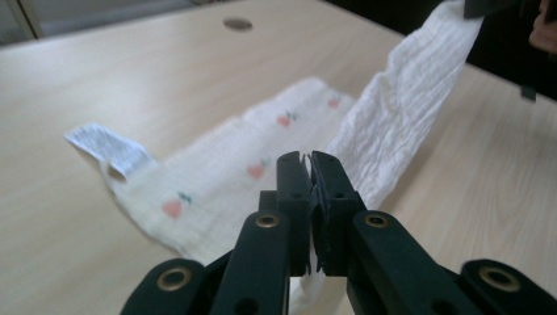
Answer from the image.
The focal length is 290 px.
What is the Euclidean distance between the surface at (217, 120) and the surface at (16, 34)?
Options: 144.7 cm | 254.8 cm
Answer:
144.7 cm
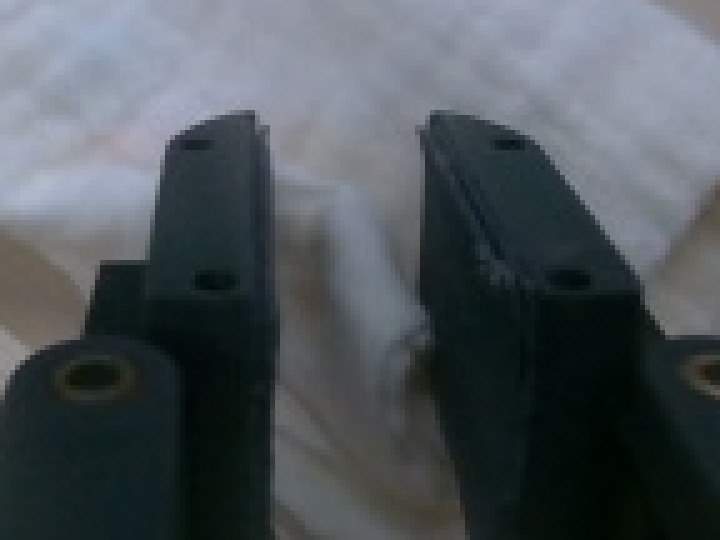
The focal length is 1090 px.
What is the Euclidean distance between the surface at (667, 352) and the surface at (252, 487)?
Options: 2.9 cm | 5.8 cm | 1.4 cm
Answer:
2.9 cm
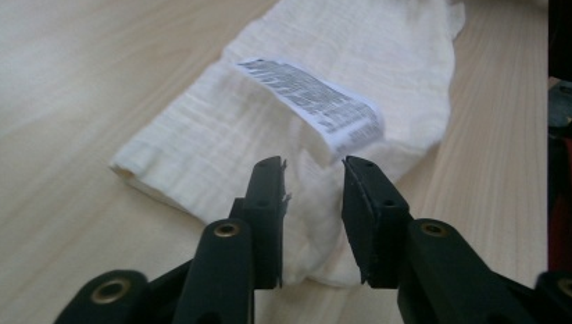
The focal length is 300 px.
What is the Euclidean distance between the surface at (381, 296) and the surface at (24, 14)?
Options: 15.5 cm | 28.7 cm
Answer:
28.7 cm
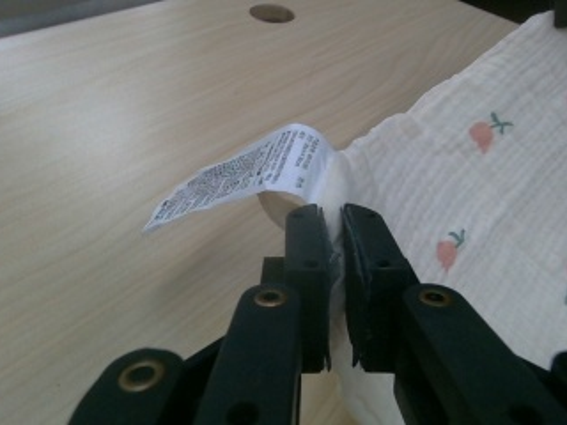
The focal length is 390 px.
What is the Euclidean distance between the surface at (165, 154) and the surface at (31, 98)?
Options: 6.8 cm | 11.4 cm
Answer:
11.4 cm
